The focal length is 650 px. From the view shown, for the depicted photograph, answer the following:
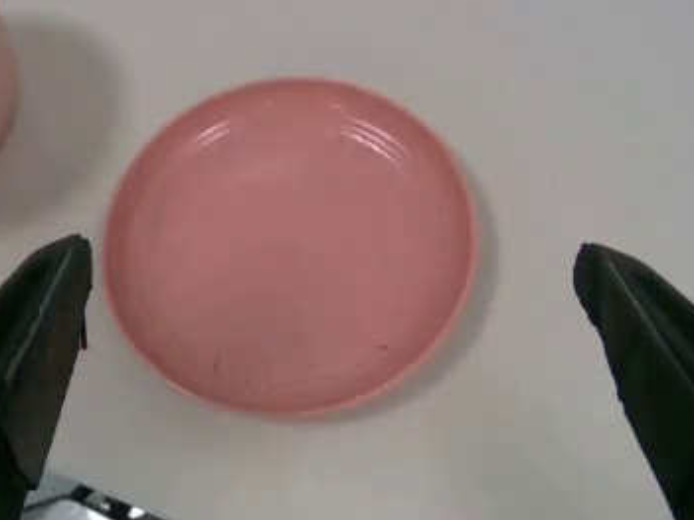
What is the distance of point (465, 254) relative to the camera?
0.316m

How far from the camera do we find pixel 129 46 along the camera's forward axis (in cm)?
40.0

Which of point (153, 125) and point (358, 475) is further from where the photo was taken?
point (153, 125)

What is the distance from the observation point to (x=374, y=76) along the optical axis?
0.387 metres

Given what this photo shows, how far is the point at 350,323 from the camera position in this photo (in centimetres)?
31.6

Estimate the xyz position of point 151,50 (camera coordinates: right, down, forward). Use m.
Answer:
(-0.124, -0.132, 0.399)

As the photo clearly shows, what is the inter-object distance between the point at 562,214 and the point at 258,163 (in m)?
0.164

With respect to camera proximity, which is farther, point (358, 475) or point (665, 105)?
point (665, 105)

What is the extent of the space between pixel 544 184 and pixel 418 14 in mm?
140

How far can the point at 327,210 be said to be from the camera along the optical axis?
347mm

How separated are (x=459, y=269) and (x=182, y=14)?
0.816ft

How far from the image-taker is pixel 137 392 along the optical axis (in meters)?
0.303

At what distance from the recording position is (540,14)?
0.409m

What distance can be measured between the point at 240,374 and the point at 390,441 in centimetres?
7.7

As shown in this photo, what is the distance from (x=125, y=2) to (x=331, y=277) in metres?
0.243

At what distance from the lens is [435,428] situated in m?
0.298

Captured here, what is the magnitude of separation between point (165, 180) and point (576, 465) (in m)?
0.244

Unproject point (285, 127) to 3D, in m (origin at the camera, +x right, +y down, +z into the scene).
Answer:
(-0.035, -0.074, 0.359)

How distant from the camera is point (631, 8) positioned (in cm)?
41.2

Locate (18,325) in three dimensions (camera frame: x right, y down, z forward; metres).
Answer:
(-0.050, 0.010, 0.093)
